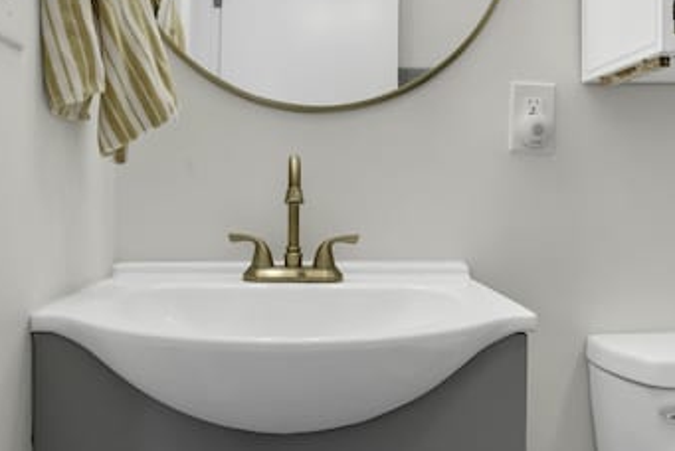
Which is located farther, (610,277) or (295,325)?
(610,277)

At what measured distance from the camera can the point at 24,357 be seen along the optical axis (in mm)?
899

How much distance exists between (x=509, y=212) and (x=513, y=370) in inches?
20.4

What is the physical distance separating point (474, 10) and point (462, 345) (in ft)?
2.36

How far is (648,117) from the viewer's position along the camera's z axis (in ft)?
4.64

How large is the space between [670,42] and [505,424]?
1.92 ft

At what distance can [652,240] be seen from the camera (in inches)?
56.1

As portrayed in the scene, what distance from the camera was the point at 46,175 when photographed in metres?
1.00

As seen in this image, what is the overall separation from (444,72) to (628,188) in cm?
39

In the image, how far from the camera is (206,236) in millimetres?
1385

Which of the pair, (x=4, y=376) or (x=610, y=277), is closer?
(x=4, y=376)

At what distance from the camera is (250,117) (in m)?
1.38

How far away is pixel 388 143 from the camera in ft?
4.56

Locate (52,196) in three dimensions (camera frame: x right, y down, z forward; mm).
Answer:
(-382, -39, 1029)

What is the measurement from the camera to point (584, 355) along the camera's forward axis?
55.8 inches

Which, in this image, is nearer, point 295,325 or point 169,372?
point 169,372

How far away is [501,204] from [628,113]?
0.28 metres

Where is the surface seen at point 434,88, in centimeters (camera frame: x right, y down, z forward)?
(17, -24, 139)

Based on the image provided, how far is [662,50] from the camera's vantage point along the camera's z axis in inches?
43.5

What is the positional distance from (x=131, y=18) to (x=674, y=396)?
3.21 ft

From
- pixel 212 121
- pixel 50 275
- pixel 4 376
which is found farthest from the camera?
pixel 212 121

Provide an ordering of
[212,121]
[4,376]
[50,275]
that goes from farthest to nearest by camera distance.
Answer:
[212,121]
[50,275]
[4,376]

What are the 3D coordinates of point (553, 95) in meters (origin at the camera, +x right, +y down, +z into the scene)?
(0.38, -0.23, 1.39)
